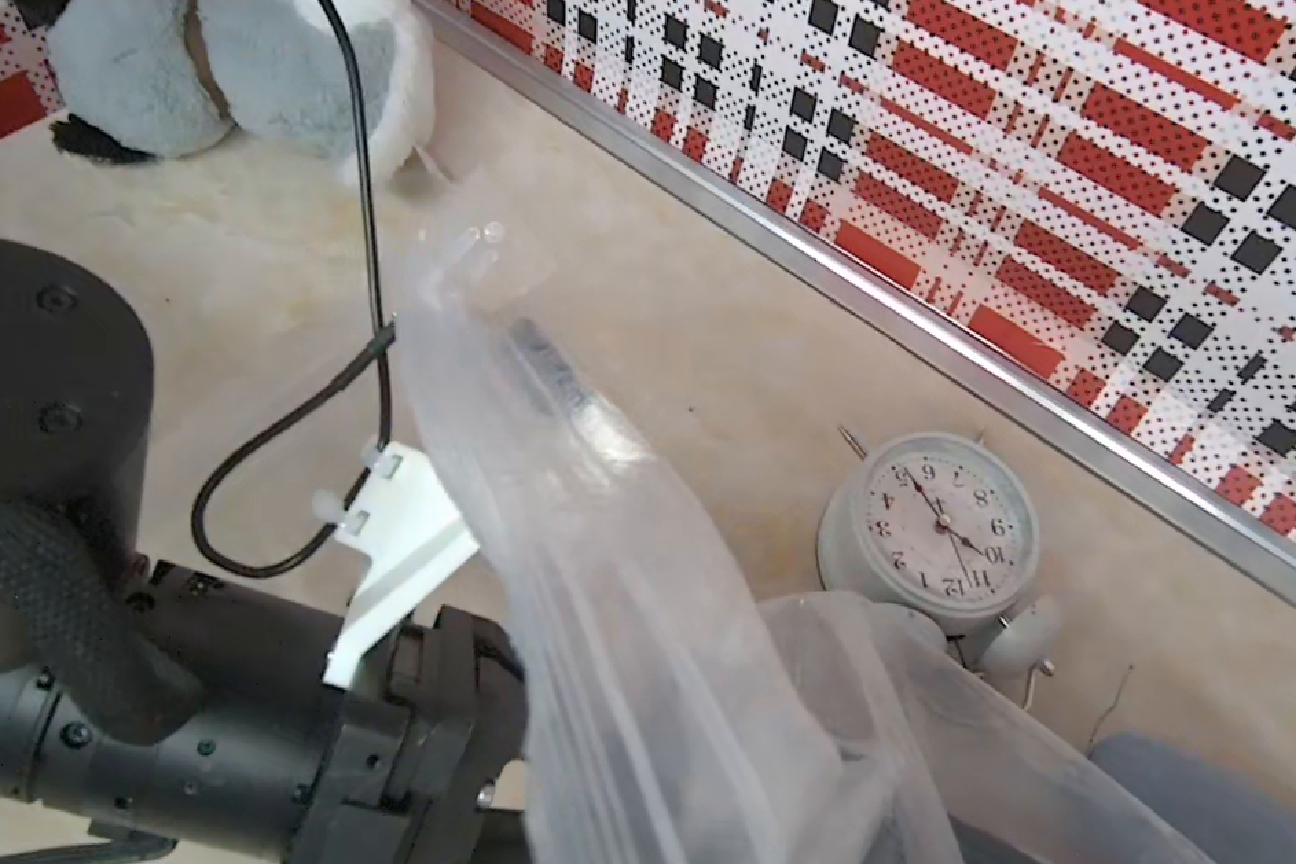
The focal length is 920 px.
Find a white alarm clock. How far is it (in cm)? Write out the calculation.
Pixel: (933, 524)
Edges: (838, 490), (1037, 567)
Span in pixels = sqrt((1037 - 838)^2 + (567 - 490)^2) = 213 px
Real span ≈ 11.2 cm
Depth = focal length * real span / span in pixels = 920 * 11.2 / 213 = 48.4 cm
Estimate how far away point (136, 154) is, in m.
0.616
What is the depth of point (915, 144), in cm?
59.0
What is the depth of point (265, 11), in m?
0.562
